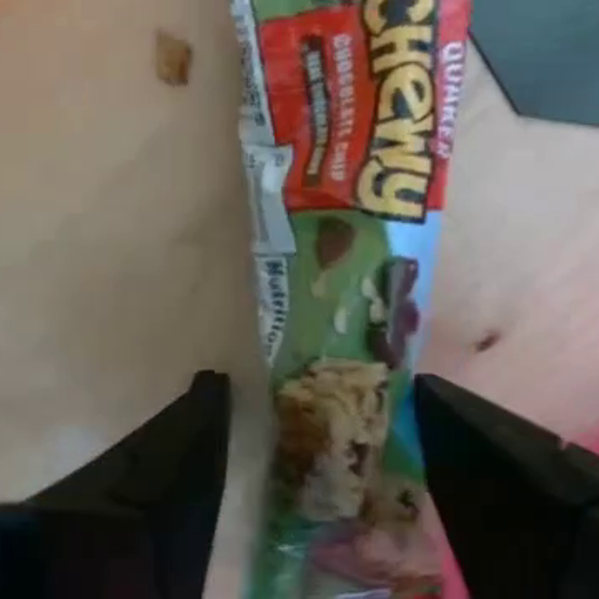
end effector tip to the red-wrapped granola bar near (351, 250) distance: 37 mm
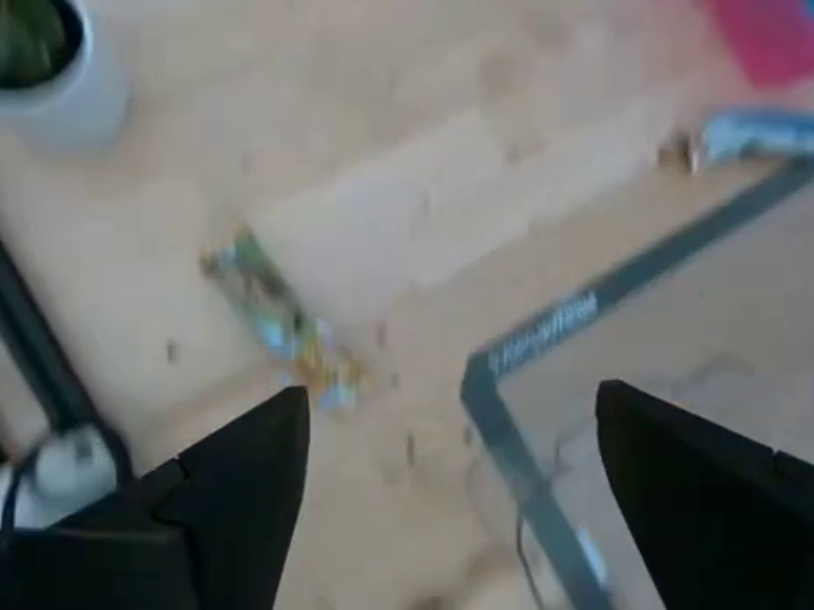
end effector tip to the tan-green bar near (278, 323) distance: 242 mm
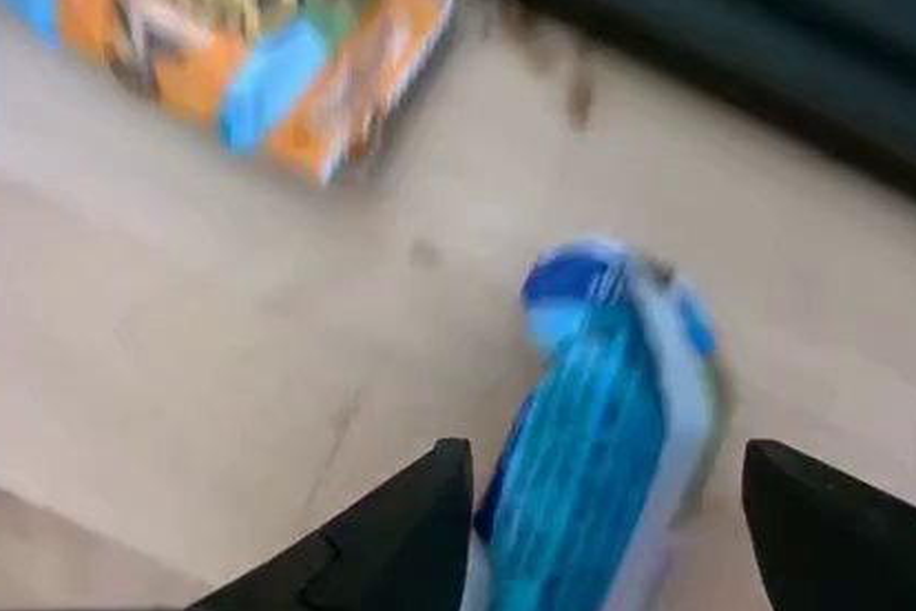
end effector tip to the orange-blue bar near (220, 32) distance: 86 mm
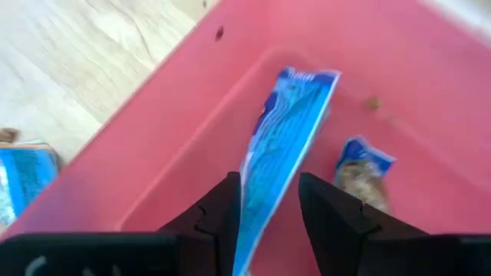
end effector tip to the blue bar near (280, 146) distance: 18 mm
